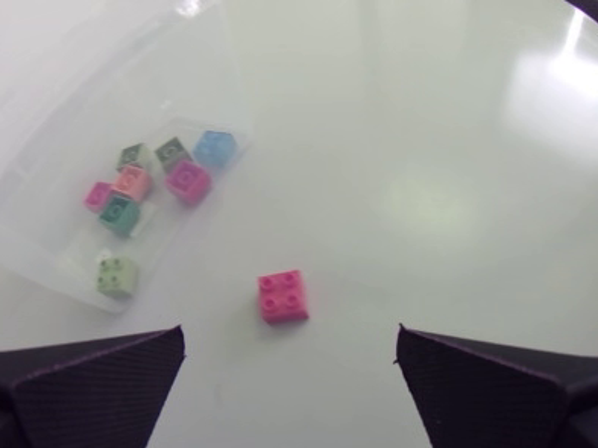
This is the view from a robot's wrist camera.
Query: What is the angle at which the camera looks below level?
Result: 57°
